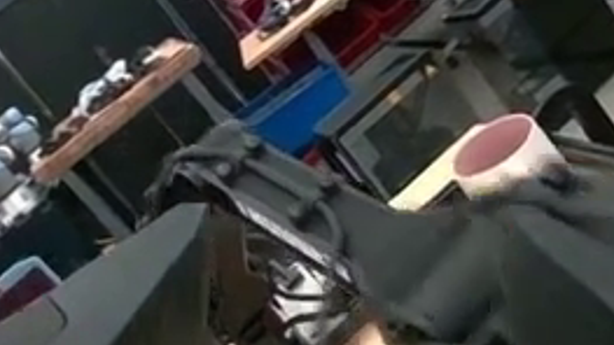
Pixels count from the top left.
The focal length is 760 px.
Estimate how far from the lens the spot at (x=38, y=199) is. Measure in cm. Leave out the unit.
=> 264.0
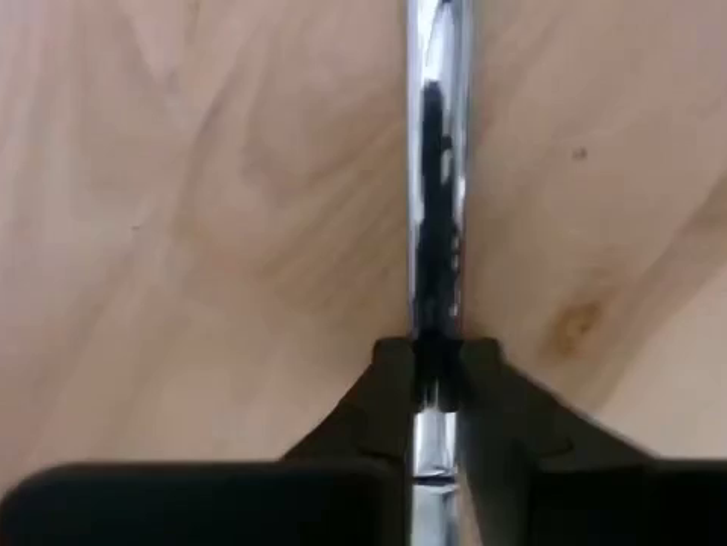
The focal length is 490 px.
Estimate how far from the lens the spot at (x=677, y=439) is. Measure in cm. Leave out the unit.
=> 9.1
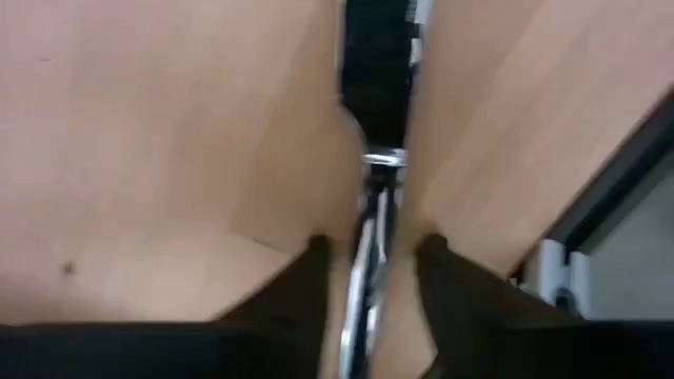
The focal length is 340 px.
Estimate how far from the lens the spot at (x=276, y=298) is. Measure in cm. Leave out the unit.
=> 6.6
